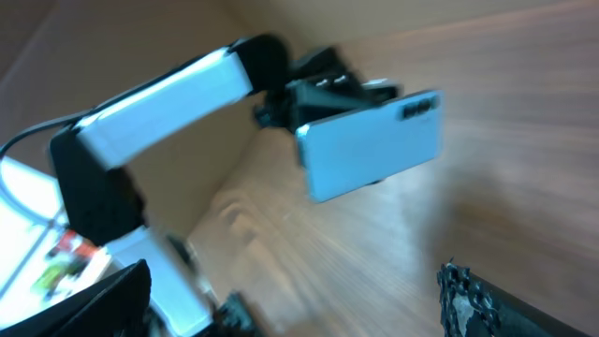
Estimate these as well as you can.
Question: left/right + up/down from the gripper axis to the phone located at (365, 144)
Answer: 5.9 cm right; 2.1 cm down

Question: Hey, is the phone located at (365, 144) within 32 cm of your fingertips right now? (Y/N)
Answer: Y

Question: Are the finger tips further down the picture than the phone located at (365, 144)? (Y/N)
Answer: Y

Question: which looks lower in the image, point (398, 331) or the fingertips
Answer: point (398, 331)

